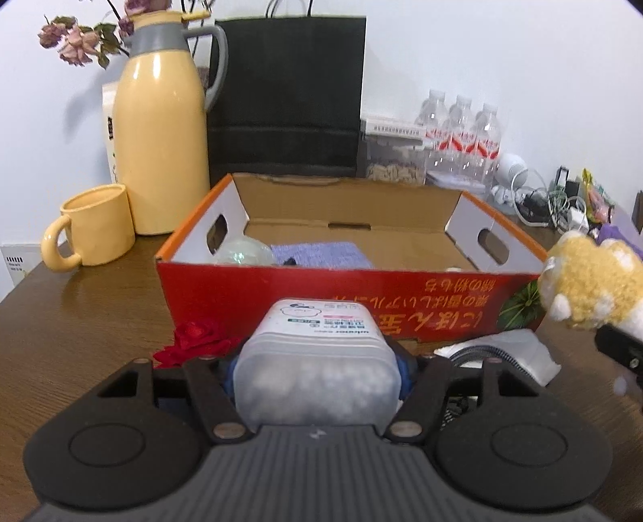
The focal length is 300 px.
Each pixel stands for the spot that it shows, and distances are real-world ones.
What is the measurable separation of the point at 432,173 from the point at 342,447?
1.805 feet

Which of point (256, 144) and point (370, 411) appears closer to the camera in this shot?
point (370, 411)

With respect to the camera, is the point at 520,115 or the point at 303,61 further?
the point at 520,115

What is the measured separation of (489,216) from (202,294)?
0.33m

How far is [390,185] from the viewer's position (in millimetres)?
386

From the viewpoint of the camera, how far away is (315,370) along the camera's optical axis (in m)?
0.09

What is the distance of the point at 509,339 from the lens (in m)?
0.21

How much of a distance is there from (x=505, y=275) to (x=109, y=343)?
0.32 m

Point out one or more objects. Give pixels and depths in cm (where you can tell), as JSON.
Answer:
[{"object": "clear ball", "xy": [240, 251]}, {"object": "yellow mug", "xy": [95, 233], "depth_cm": 27.9}, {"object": "red cardboard box", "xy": [281, 290], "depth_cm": 18.9}, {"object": "purple cloth", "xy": [321, 253], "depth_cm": 32.4}, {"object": "translucent cotton-swab box", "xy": [317, 362], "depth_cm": 9.2}, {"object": "cable", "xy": [503, 354]}]

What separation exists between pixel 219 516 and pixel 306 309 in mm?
101

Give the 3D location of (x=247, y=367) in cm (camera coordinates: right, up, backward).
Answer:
(-2.4, -3.5, -9.3)

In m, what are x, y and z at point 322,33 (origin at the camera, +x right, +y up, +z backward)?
(0.002, 0.358, -0.376)

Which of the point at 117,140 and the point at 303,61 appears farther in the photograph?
the point at 303,61

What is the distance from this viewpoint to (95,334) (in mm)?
203

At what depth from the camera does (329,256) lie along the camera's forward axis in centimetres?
31.5

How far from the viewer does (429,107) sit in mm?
517

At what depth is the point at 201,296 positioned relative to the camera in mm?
190

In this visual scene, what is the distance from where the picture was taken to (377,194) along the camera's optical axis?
393 millimetres
